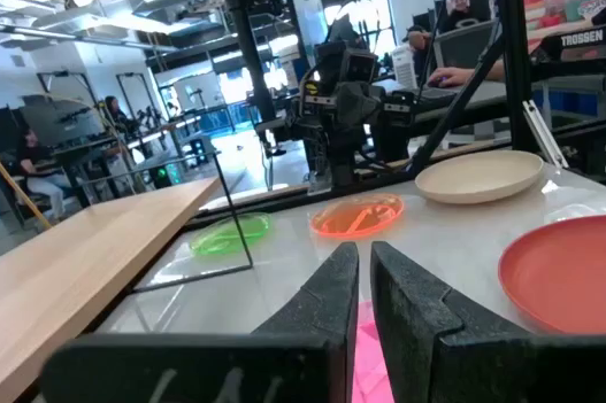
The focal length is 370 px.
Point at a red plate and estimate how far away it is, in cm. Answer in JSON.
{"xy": [597, 272], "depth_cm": 35.2}
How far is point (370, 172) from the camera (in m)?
0.808
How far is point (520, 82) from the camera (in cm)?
69.5
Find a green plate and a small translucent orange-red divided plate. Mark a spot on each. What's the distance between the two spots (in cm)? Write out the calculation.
Green plate: at (216, 241), depth ≈ 67.5 cm
Small translucent orange-red divided plate: at (359, 215), depth ≈ 62.9 cm
Gap across the image ≈ 26.0 cm
Depth gap = 67.5 − 62.9 = 4.6 cm
Straight-line distance = √(gap across the image² + depth gap²) = √(26.0² + 4.6²) = 26.4 cm
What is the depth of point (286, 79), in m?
1.289
